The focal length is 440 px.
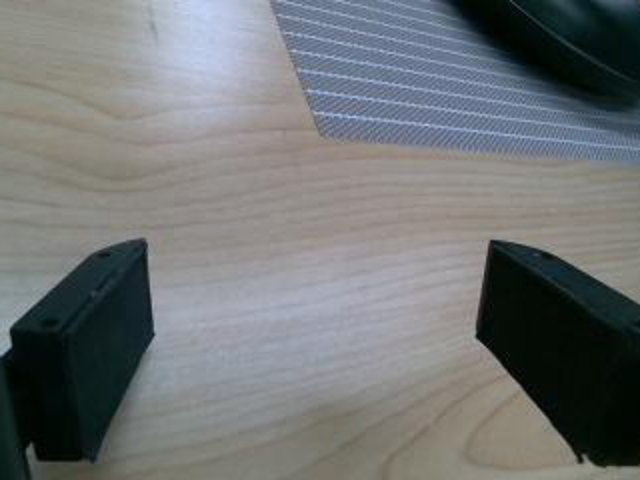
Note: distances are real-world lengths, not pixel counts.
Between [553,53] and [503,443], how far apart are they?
22.9cm

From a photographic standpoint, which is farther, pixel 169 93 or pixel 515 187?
pixel 515 187

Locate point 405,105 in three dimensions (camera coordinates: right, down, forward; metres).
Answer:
(0.039, -0.062, 0.205)

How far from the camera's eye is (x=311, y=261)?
0.137m

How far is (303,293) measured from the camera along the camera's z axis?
0.129 metres

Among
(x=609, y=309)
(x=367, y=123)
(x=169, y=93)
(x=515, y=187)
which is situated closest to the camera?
(x=609, y=309)

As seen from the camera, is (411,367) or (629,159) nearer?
(411,367)

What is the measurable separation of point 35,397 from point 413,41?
0.797 feet

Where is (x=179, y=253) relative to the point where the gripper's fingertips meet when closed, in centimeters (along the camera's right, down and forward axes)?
(-3.8, -0.4, 0.5)

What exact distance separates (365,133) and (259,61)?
0.174 ft

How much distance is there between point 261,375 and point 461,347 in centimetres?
6.9

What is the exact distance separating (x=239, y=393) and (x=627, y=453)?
7.6 cm

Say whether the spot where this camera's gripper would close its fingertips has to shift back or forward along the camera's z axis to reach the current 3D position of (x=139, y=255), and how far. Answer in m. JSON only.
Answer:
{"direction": "back", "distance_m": 0.032}

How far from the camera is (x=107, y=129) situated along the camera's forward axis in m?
0.129

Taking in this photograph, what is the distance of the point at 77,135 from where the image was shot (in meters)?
0.123

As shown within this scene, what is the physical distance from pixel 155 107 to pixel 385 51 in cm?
13.1

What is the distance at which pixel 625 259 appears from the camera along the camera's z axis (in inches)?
8.43

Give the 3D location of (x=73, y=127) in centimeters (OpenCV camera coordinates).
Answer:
(-7.5, -3.4, 12.4)

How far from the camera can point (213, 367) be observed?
0.350 ft

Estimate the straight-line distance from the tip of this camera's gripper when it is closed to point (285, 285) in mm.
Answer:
18

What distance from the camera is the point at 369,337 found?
131mm

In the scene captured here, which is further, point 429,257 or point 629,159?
point 629,159

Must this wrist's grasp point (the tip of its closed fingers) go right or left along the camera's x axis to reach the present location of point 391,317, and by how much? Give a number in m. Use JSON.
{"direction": "right", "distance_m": 0.023}

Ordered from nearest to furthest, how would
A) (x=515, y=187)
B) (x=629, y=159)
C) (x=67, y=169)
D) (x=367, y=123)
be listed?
(x=67, y=169) < (x=367, y=123) < (x=515, y=187) < (x=629, y=159)

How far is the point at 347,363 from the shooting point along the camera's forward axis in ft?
0.406

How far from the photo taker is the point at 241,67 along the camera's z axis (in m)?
0.171

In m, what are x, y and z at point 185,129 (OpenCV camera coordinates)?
(-0.046, -0.037, 0.142)
